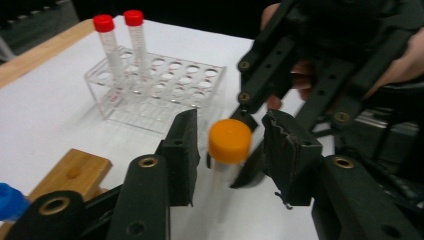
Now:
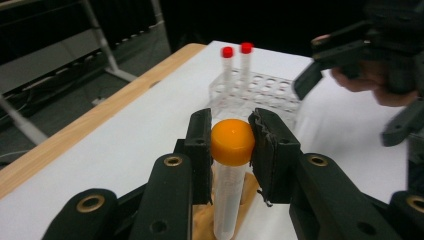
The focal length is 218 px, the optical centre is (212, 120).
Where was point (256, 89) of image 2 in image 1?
[156, 77]
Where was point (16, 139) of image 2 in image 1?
out of view
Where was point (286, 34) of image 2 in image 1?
[211, 12]
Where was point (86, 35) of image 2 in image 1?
out of view
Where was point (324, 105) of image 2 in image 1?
hidden
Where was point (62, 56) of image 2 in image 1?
out of view
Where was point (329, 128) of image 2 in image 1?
hidden
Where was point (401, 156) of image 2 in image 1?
[327, 147]
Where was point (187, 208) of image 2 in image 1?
on the gripper
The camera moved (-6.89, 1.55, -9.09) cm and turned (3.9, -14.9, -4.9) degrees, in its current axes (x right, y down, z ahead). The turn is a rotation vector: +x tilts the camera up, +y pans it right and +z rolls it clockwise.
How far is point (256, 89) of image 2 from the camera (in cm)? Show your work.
Same point in image 1: (156, 77)
Lens distortion: small
Without the rotation = (156, 77) rotated by (-3.9, 14.9, 4.9) degrees = (217, 91)
Parallax in x = 217 - 256 = -39 px
Pixels from centre = 217 - 212 = 5 px
Depth = (focal length * move right - pixels from centre * move ahead) / parallax = (218 * (-6.89) - 5 * (-9.09)) / (-39) = (-1502.02 - (-45.45)) / (-39) = -1456.57 / (-39) = 37.3 cm
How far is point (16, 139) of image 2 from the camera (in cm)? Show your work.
Same point in image 1: out of view, so can't triangulate
Estimated depth ≈ 135.2 cm
